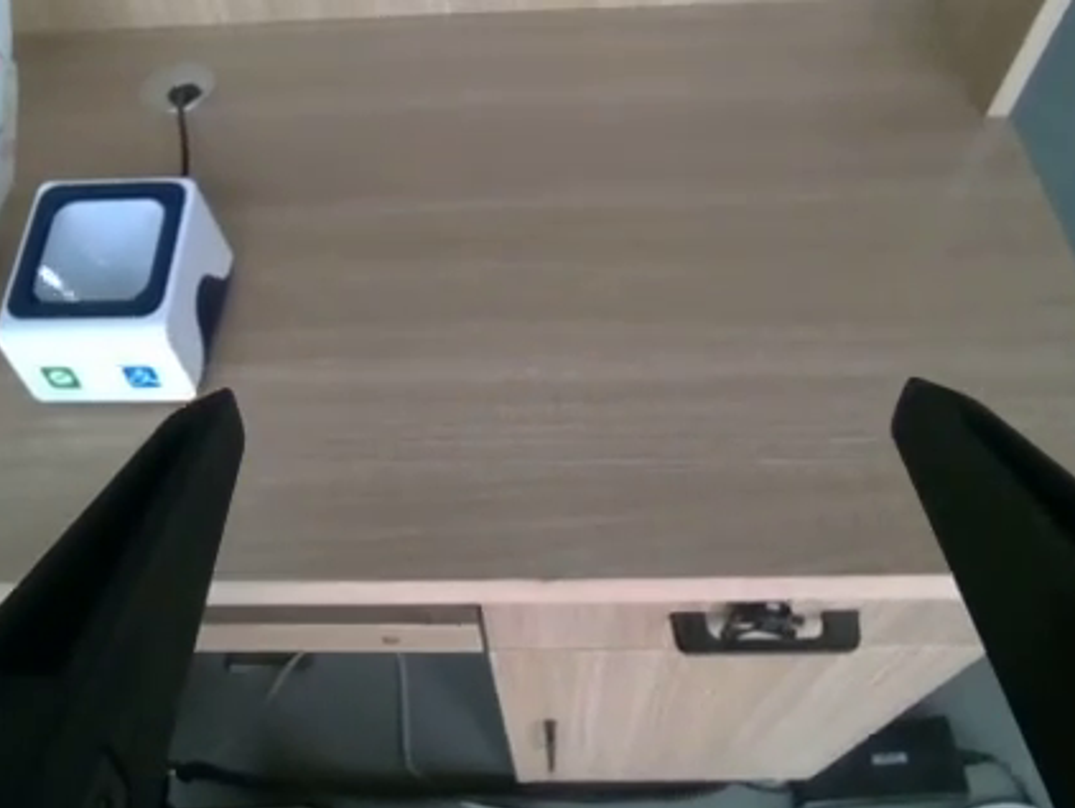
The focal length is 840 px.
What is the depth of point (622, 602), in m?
0.424
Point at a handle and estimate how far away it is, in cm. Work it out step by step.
Pixel: (760, 628)
Edges: (673, 628), (859, 628)
Size in pixels = 859 − 673 = 186 px
Real size ≈ 10.8 cm
Distance = focal length × real size ÷ size in pixels = 840 × 10.8 ÷ 186 = 48.8 cm
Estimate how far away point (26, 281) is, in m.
0.436
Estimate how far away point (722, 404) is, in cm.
45.5
